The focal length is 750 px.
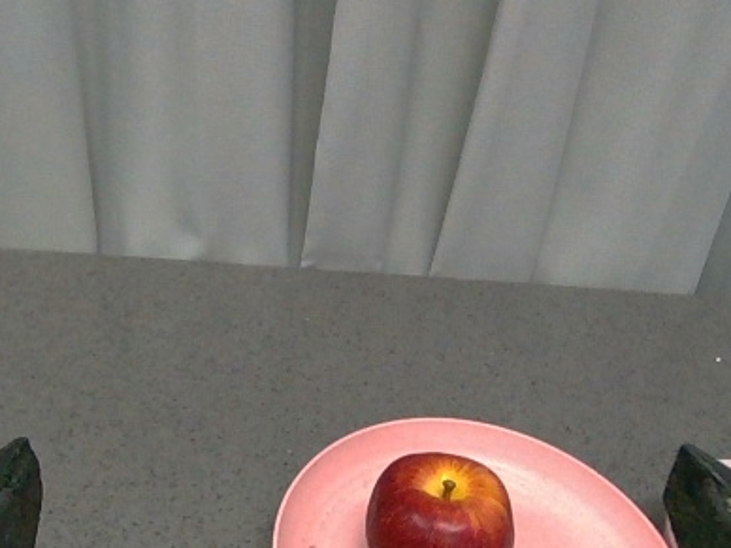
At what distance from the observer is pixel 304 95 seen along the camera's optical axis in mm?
670

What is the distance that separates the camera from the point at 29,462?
8.9 centimetres

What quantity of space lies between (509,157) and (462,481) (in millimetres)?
369

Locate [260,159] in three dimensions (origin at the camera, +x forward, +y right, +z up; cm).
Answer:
(67.8, -9.5, 10.2)

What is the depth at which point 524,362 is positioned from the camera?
0.64 m

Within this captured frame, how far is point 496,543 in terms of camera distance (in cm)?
37.6

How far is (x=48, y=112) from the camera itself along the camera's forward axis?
64.4 centimetres

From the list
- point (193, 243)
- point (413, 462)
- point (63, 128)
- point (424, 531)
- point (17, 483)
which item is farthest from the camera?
point (193, 243)

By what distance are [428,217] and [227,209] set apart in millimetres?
190

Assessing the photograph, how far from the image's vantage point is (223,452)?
49.7 centimetres

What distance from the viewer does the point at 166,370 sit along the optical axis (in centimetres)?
56.8

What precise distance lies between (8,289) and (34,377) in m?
0.14

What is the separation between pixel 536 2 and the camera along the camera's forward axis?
624 millimetres

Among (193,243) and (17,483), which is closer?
(17,483)

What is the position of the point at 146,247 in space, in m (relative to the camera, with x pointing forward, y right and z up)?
(0.722, -0.215, 0.026)

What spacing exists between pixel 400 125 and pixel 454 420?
28.3 cm

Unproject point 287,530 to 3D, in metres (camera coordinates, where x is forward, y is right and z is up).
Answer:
(0.419, -0.045, -0.147)

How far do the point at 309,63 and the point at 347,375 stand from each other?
0.27 m

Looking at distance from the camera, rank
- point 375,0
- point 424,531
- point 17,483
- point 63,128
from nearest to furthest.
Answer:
point 17,483
point 424,531
point 375,0
point 63,128

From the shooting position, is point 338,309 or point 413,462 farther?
point 338,309

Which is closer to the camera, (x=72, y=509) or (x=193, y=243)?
(x=72, y=509)

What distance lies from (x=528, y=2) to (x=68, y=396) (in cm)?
46.5

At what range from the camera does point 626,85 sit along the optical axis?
0.68 metres
